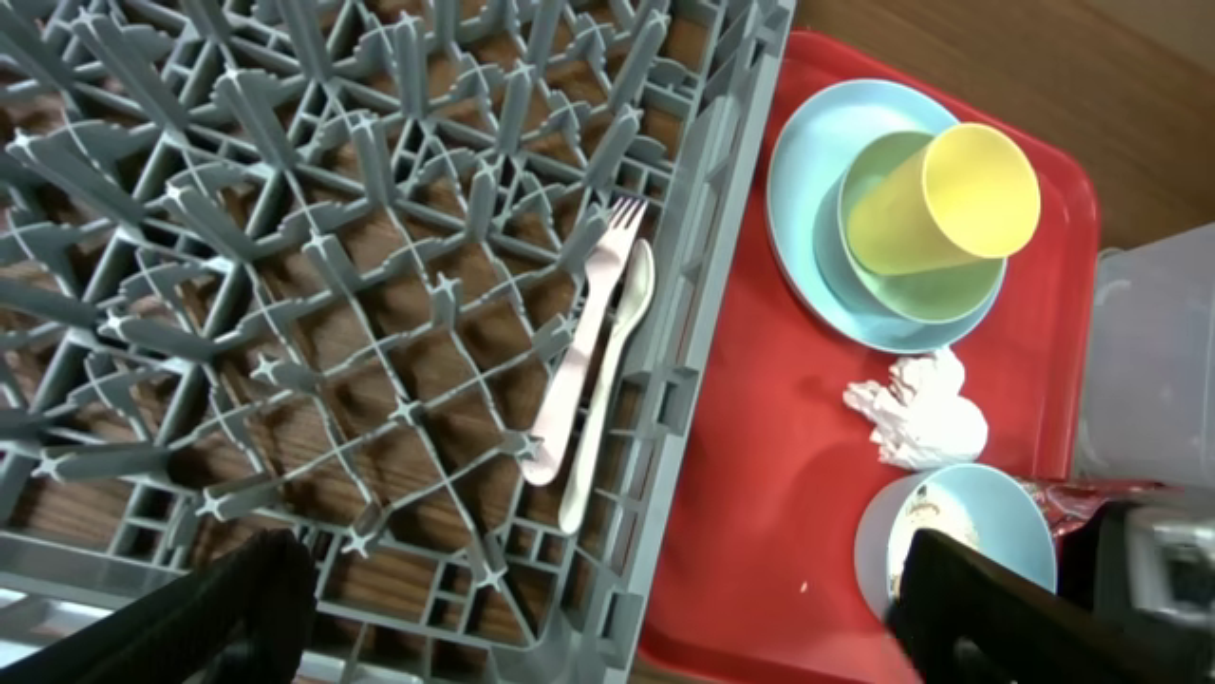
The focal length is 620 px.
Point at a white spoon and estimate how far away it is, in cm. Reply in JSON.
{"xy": [638, 278], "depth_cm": 34.1}
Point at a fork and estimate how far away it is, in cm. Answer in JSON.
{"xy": [610, 255], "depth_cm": 33.6}
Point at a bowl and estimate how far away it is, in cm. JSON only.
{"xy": [990, 513], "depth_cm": 37.8}
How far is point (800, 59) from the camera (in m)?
0.42
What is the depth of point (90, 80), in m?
0.30
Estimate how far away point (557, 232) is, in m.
0.35
